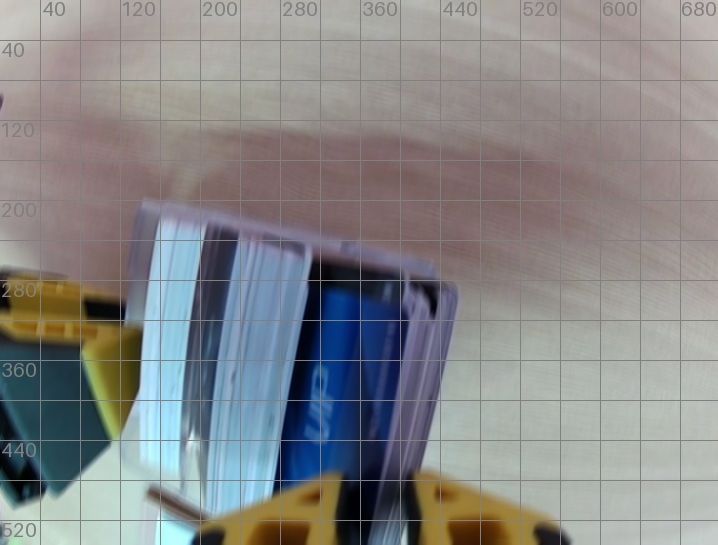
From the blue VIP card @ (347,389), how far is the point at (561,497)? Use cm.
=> 15.9 cm.
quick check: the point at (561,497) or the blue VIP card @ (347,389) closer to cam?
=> The blue VIP card @ (347,389).
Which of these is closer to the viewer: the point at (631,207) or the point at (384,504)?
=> The point at (384,504).
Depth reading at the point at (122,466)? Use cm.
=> 17.6 cm.
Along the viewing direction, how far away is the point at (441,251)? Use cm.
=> 16.2 cm.
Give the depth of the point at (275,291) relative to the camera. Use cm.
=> 9.8 cm.
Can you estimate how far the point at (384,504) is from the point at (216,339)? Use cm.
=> 6.0 cm.
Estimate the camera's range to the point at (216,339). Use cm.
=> 10.1 cm.
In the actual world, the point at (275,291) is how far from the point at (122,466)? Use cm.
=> 17.3 cm.
